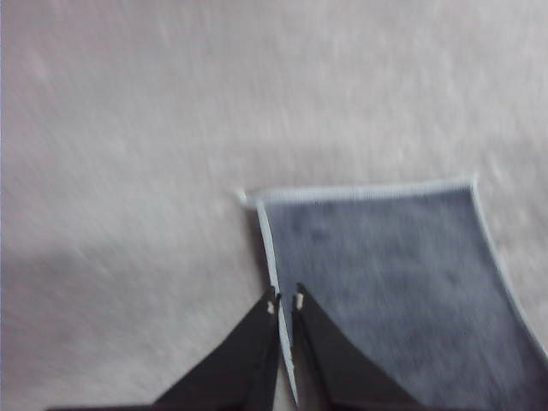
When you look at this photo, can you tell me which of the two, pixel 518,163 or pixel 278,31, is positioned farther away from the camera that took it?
pixel 518,163
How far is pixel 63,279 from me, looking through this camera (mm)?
224 millimetres
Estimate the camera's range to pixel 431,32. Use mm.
532 millimetres
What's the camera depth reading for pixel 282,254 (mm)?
287 millimetres
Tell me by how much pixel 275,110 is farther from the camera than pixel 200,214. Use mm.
74 millimetres
